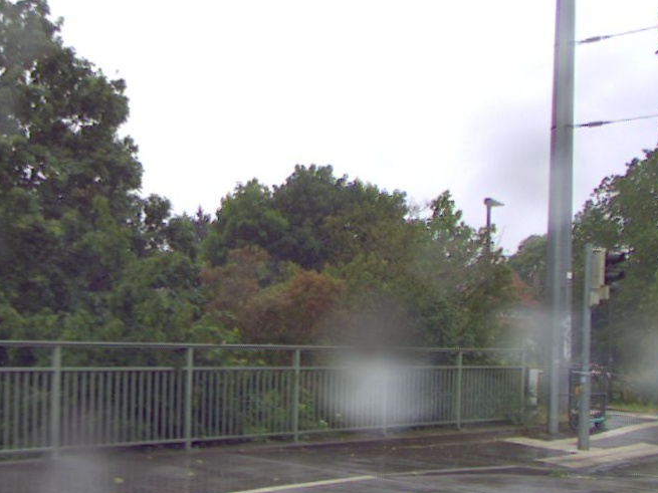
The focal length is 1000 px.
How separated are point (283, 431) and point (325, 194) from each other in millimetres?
41287

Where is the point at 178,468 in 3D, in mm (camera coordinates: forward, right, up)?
(10417, -1547, -2256)

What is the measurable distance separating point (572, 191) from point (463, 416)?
658cm

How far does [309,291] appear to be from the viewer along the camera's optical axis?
1581 centimetres

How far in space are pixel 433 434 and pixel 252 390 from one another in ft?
11.4

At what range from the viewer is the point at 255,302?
15535 millimetres

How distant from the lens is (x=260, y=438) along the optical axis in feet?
44.4

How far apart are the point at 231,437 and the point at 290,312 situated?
2.86 metres

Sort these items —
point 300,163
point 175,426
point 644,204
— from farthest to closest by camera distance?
point 644,204, point 300,163, point 175,426

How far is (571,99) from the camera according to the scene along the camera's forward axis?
20.0 m

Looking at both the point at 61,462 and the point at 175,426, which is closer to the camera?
the point at 61,462

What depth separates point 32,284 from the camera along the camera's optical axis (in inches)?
573

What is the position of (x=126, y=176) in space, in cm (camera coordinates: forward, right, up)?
(1965, -397, 137)

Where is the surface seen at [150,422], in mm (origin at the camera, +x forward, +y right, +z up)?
(12070, -2149, -2060)

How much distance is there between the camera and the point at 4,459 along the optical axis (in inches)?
402

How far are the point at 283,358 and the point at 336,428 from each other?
1486 millimetres

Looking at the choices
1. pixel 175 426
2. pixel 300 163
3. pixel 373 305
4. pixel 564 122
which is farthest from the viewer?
pixel 300 163

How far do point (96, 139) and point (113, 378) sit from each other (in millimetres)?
8761

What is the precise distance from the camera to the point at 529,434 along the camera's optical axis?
18.3 m

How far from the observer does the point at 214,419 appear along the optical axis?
1343 cm

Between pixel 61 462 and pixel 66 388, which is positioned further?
pixel 66 388

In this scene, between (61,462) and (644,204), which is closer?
(61,462)

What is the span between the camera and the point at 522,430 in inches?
723
